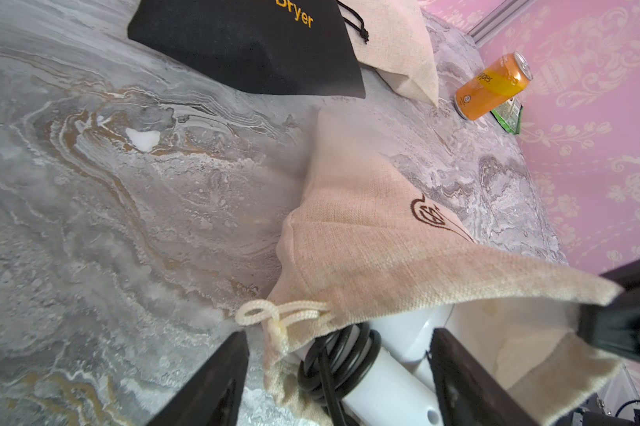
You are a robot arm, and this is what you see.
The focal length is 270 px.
The separation between the fingertips and the beige pouch at (420, 261) measures 4cm.
